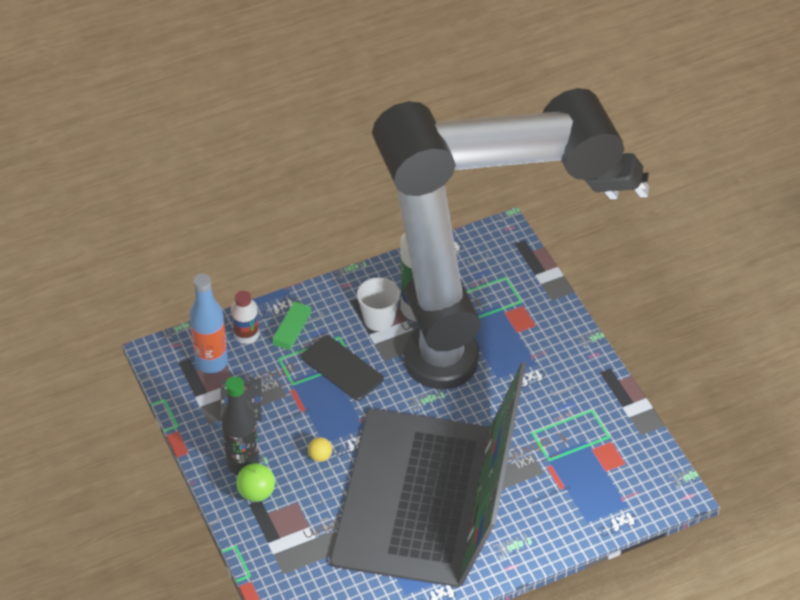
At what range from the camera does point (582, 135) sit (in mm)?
3381

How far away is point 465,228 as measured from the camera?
401.3 cm

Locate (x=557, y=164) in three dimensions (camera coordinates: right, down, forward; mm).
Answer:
(406, -350, 5269)

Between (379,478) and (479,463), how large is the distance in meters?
0.181

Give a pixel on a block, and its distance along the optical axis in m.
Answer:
(292,326), 3.831 m

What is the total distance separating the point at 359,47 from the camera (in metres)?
5.551

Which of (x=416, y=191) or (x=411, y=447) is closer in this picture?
(x=416, y=191)

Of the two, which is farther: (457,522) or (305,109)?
(305,109)

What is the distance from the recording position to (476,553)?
11.131ft

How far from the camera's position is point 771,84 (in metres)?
5.456

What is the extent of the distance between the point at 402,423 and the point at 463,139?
61.6 cm

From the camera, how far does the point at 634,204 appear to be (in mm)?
5179

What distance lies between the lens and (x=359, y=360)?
3.792 meters

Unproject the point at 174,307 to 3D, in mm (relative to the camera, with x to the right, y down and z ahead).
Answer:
(-548, 18, 4965)

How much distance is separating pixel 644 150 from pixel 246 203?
1.040 m

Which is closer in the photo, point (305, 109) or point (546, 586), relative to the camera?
point (546, 586)

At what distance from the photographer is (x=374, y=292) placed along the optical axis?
151.61 inches

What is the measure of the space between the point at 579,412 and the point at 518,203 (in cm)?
152.6
